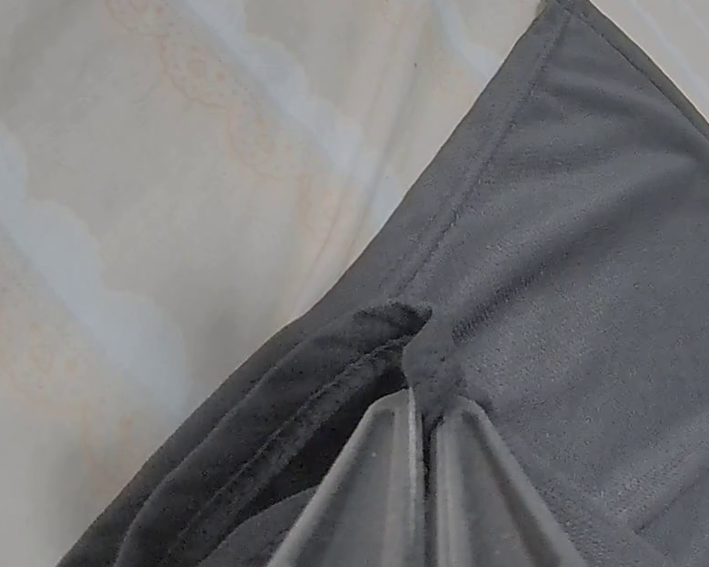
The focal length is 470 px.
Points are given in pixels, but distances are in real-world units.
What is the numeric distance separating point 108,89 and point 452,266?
10.8 cm

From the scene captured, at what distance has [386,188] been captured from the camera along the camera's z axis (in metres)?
0.14

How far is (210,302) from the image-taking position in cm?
11.6

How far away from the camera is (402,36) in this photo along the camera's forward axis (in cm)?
15.1

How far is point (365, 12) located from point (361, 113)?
1.67 inches

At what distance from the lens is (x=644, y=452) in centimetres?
15.4

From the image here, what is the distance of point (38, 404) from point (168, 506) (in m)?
0.04

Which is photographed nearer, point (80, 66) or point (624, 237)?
point (80, 66)

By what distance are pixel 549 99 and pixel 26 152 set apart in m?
0.18

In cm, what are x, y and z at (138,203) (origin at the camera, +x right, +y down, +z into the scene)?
(-5.4, -1.8, 11.2)

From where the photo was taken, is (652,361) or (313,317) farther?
(652,361)

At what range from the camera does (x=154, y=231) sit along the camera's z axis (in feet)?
0.37

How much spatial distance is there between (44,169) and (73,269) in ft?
0.08

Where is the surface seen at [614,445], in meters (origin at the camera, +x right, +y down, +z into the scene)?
(0.087, 0.060, 0.149)

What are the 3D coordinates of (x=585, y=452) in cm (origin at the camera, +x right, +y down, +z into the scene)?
(7.3, 5.9, 14.4)

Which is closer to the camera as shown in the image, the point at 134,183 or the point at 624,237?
the point at 134,183

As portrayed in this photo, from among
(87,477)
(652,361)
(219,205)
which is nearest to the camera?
(87,477)

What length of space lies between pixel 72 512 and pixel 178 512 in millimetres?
24

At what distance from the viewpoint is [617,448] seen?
0.15m

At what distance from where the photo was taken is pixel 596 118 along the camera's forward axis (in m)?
0.18

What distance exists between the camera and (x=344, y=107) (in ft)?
0.45

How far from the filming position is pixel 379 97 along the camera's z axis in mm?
143

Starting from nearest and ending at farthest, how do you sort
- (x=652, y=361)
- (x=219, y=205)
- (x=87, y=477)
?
(x=87, y=477) → (x=219, y=205) → (x=652, y=361)
